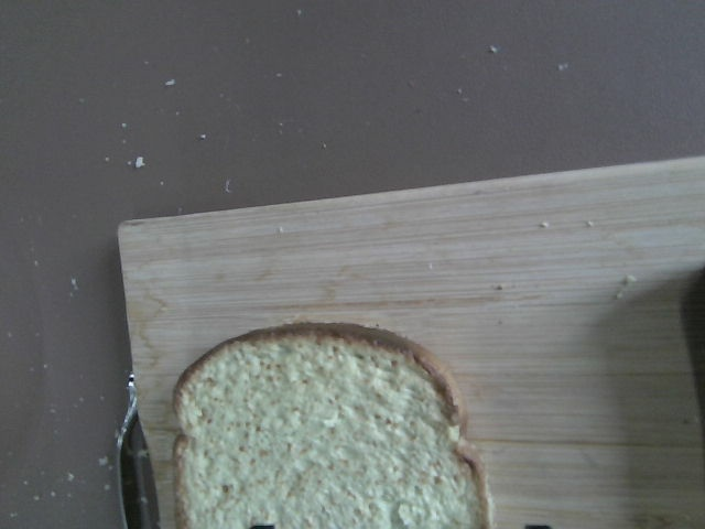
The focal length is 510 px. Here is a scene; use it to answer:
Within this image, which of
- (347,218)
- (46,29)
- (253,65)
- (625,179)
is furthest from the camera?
(46,29)

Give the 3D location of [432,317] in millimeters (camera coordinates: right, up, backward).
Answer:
(27, -19, -174)

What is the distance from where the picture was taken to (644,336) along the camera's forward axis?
6.16 inches

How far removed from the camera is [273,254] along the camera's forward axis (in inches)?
7.45

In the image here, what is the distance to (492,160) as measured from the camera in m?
0.183

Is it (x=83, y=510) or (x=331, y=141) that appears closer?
(x=331, y=141)

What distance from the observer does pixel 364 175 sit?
19.6 centimetres

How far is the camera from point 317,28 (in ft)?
0.649

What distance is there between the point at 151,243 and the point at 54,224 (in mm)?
70

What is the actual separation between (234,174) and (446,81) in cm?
9.2

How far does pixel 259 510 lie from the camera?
177 millimetres

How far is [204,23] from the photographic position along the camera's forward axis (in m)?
0.211

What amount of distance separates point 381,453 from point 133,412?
118 mm

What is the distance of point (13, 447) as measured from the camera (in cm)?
25.6

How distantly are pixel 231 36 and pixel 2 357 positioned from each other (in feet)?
0.635

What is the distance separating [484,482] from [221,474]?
0.090 metres

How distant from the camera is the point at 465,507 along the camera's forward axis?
6.26 inches

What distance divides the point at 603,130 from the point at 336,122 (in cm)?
9.5

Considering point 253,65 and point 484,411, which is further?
point 253,65

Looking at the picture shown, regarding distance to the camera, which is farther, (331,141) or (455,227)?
(331,141)

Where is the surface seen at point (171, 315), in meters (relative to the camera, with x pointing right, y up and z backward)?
(-0.073, -0.021, -0.203)

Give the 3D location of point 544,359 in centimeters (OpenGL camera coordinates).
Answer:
(6.2, -3.1, -16.5)

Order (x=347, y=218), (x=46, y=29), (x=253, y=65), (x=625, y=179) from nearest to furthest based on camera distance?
(x=625, y=179)
(x=347, y=218)
(x=253, y=65)
(x=46, y=29)
